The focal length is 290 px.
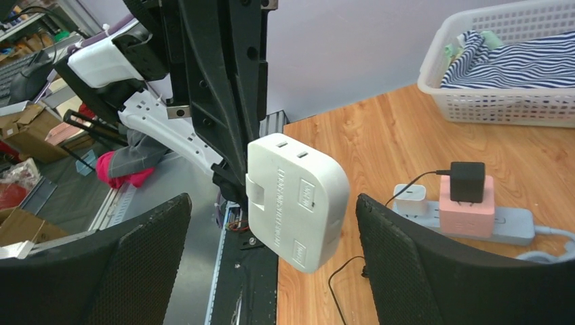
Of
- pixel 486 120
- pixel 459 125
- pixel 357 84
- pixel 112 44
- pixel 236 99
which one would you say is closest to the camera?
pixel 236 99

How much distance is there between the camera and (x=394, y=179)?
525mm

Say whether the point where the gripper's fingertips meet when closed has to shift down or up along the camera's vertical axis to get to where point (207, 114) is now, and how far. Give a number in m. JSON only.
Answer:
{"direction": "up", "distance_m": 0.052}

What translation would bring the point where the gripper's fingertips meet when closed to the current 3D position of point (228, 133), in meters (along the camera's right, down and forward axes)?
(-0.030, -0.037, 0.038)

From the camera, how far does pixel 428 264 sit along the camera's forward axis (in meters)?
0.074

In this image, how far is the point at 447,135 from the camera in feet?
1.781

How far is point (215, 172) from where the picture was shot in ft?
1.599

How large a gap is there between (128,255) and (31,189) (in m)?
4.014

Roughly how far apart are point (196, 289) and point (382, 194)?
37.9cm

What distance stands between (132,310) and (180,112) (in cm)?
16.2

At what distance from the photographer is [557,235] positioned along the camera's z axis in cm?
36.9

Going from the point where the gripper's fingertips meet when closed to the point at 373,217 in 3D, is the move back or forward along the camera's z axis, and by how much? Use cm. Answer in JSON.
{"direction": "back", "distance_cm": 2.9}

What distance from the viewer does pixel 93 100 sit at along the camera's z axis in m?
0.471

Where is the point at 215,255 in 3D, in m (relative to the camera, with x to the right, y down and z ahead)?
(-0.135, 0.186, 0.570)

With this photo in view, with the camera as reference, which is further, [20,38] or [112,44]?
[20,38]

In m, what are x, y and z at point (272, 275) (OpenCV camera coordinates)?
(-0.021, 0.196, 0.494)

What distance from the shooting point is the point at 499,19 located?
0.570 metres

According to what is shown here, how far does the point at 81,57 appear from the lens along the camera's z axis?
41.0 cm

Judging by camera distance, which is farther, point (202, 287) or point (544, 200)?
point (202, 287)

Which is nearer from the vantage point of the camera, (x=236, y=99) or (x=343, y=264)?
(x=236, y=99)

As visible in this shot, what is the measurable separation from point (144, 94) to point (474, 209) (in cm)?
53.0

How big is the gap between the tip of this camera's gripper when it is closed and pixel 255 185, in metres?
0.012

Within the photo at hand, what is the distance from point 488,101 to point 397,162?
17.3 cm

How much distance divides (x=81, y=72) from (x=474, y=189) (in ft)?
1.826

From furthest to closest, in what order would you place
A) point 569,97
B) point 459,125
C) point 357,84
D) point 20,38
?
point 20,38 > point 357,84 > point 459,125 > point 569,97

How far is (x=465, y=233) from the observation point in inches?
15.15

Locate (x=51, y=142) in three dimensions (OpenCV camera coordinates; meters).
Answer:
(-2.756, -0.215, 3.404)
